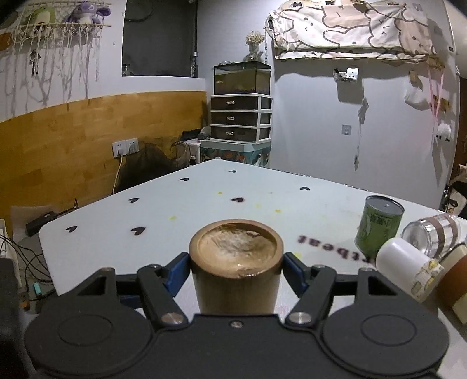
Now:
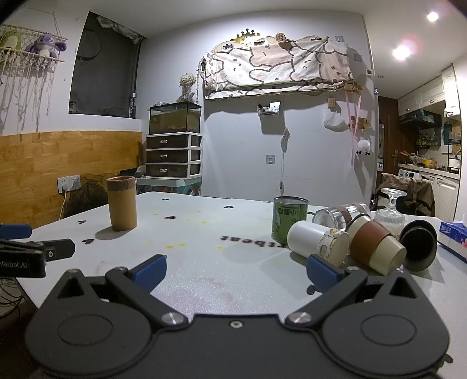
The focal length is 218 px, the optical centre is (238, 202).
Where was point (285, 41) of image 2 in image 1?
[359, 3]
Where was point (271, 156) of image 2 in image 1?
[347, 127]
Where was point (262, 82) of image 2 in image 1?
[338, 45]
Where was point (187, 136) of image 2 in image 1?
[256, 97]
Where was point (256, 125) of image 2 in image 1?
[332, 91]
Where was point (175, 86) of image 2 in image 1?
[240, 45]
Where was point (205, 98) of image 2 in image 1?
[275, 57]
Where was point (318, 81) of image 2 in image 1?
[399, 51]
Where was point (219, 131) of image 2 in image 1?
[291, 94]
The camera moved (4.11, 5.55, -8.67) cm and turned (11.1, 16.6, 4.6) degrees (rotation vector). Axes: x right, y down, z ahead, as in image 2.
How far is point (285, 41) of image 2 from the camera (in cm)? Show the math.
Same point in image 1: (359, 3)
Lens distortion: too large to triangulate
Depth by eye ~ 107.0 cm
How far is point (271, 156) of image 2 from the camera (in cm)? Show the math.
Same point in image 1: (347, 127)
Lens distortion: too large to triangulate
Depth by eye ~ 131.2 cm
